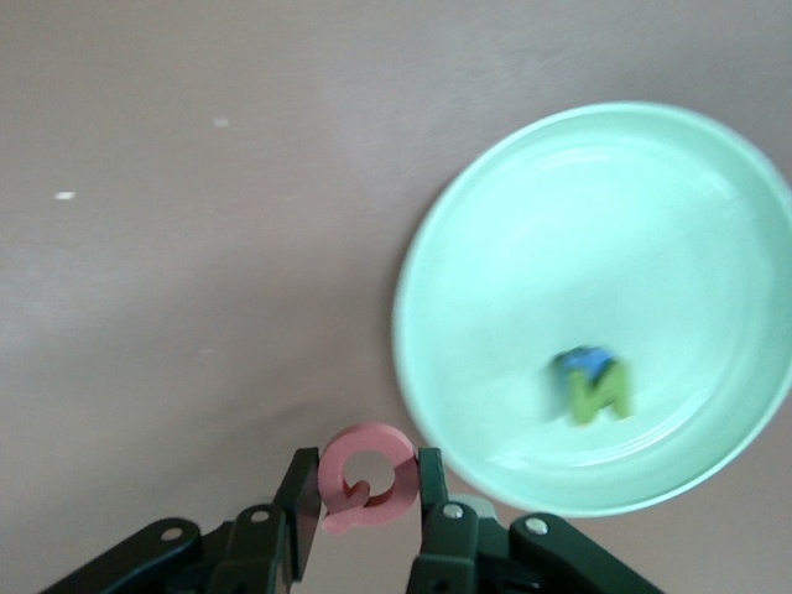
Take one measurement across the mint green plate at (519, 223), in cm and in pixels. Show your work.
True size ≈ 19.9 cm
Edges: (592, 105), (592, 516)
Apparent size = 516 - 105 = 411 px
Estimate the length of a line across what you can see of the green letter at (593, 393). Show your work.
True size ≈ 2.7 cm
Edges: (571, 397), (627, 388)
Apparent size = √((627 - 571)² + (397 - 388)²) = 57 px
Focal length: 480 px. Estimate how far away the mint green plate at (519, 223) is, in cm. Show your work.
Depth = focal length × true size / apparent size = 480 × 19.9 / 411 = 23.2 cm
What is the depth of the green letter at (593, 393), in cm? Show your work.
Depth = focal length × true size / apparent size = 480 × 2.7 / 57 = 22.7 cm
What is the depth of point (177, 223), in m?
0.23
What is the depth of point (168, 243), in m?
0.23
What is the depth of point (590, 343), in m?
0.25
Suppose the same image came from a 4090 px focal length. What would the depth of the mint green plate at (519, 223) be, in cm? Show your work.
Depth = focal length × true size / apparent size = 4090 × 19.9 / 411 = 198.0 cm
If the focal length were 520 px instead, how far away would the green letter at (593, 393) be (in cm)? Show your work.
Depth = focal length × true size / apparent size = 520 × 2.7 / 57 = 24.6 cm
